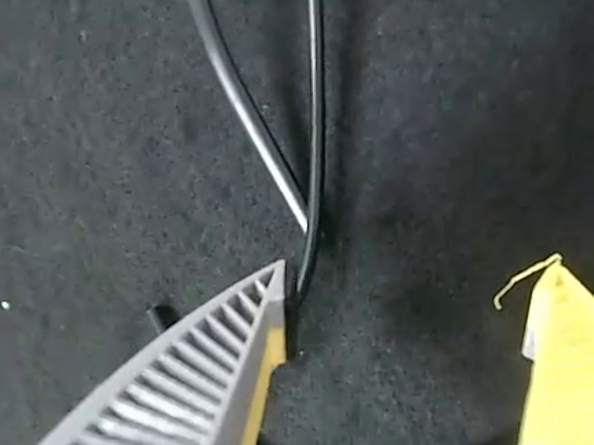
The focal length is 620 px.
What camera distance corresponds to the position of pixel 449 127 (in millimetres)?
135

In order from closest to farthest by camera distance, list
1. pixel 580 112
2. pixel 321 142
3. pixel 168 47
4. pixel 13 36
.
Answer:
pixel 580 112, pixel 321 142, pixel 168 47, pixel 13 36

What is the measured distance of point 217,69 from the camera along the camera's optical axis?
15.9 cm

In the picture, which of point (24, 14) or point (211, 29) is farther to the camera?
point (24, 14)

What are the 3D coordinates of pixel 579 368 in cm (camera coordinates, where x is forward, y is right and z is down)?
(9.7, 4.4, 2.3)

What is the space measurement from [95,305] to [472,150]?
0.113 metres

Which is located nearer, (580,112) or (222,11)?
(580,112)

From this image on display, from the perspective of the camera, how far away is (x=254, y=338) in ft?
0.351

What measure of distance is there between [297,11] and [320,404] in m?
0.095

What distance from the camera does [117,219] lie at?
17.7cm

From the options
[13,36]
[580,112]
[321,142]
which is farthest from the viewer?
[13,36]

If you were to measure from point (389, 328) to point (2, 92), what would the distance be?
13.8 centimetres

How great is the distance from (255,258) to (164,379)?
0.210 ft

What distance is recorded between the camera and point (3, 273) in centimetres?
19.7

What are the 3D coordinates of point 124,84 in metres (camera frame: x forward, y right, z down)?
(0.175, -0.048, -0.038)

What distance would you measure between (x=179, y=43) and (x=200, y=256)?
5.7cm

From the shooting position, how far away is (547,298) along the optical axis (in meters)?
0.114

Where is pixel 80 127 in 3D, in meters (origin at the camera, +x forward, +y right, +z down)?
(0.182, -0.062, -0.027)

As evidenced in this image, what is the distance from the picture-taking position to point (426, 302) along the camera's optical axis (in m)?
0.139

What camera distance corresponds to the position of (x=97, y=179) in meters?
0.180

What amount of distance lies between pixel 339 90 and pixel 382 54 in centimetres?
1.3

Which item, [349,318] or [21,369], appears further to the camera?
[21,369]

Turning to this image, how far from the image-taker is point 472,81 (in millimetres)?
133
